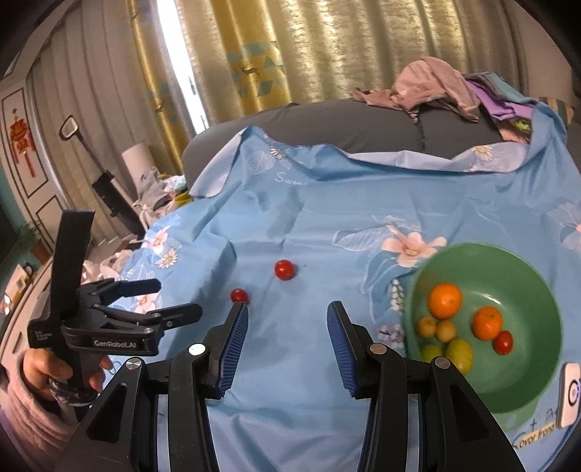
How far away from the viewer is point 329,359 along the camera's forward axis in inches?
9.03

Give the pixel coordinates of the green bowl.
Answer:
[537, 290]

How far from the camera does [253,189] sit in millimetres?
567

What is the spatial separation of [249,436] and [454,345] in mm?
226

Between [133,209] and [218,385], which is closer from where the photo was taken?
[218,385]

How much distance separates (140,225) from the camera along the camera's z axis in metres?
1.238

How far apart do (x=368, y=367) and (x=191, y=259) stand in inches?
16.44

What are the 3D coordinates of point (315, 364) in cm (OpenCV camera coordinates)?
(3.0, 13.2, 22.9)

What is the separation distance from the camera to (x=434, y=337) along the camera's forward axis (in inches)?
8.06

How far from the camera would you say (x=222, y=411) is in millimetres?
178

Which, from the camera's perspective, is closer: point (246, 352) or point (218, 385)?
point (218, 385)

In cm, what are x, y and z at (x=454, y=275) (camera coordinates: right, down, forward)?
(20.6, 3.2, 22.2)

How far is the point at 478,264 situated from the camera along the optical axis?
0.206 meters

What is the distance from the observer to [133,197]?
126.4cm

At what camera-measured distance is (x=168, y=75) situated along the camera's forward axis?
71.2 cm

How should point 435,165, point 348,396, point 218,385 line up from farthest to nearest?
point 435,165 > point 348,396 > point 218,385

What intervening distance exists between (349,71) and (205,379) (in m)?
1.093

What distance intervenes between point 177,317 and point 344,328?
0.133 m
